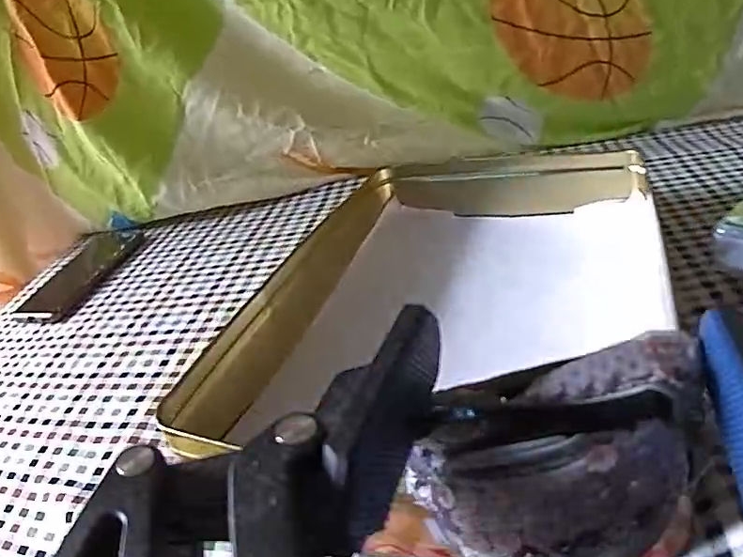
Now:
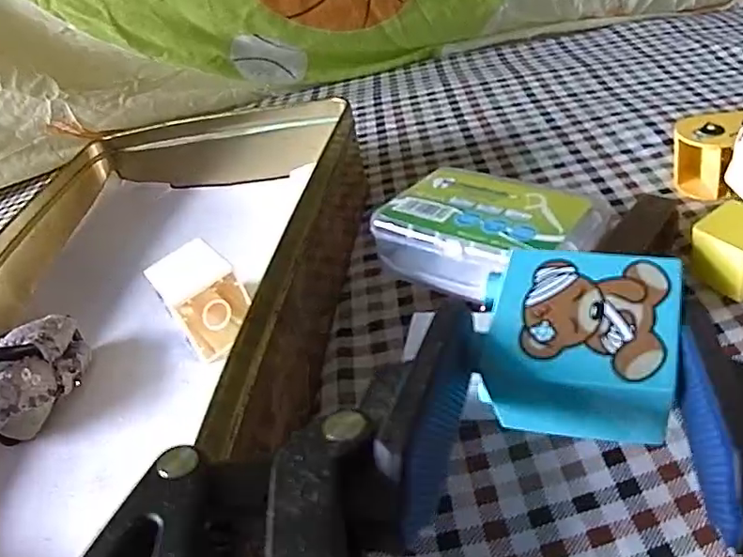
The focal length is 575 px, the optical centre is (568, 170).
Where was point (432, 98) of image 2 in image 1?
[665, 162]
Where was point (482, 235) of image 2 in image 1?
out of view
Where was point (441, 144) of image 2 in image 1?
[691, 195]
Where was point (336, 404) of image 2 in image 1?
hidden
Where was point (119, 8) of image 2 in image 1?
[380, 59]
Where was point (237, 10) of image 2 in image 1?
[493, 74]
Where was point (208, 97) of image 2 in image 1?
[452, 147]
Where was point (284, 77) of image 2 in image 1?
[522, 137]
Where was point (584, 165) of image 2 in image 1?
out of view
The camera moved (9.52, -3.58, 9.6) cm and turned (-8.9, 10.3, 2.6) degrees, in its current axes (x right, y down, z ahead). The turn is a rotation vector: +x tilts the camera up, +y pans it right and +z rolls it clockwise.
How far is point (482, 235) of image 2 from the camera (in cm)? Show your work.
In image 1: out of view, so can't triangulate
Depth ~ 18.8 cm
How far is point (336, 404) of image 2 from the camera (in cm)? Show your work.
In image 1: hidden, so can't triangulate
Depth ~ 17.7 cm
